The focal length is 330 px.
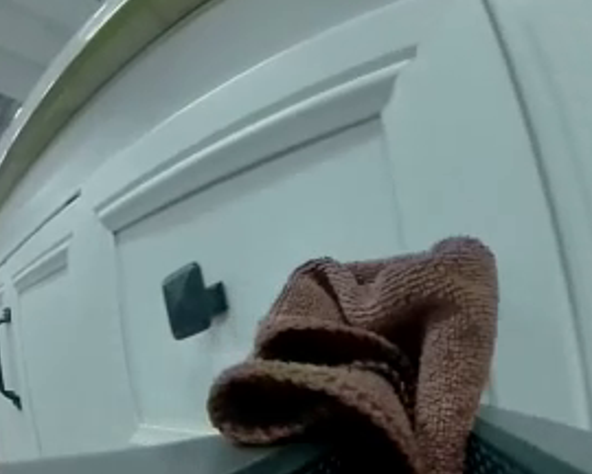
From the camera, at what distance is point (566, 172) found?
0.270 feet

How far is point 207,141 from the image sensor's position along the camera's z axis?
0.175 meters

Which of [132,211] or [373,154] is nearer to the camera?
[373,154]

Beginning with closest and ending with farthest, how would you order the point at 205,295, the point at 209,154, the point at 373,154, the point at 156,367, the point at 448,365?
the point at 448,365
the point at 373,154
the point at 205,295
the point at 209,154
the point at 156,367

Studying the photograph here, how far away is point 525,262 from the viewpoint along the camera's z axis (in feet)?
0.290

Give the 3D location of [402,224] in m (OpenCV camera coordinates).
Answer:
(0.038, -0.005, 0.117)

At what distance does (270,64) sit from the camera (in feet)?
0.511

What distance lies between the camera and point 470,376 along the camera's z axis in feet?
0.239

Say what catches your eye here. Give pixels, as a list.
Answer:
- cloth (386,371)

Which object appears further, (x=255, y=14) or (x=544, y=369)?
(x=255, y=14)

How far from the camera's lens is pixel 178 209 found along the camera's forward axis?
19.6 centimetres

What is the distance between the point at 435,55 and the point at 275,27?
0.100 m

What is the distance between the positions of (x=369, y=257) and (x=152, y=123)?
0.596 feet

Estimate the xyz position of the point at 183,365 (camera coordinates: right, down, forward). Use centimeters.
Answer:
(-6.5, 6.9, 18.7)

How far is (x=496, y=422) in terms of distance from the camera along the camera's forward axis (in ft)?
0.241

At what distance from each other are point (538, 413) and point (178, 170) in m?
0.200

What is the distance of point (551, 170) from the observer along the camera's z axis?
0.280 ft

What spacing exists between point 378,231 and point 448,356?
0.060 meters
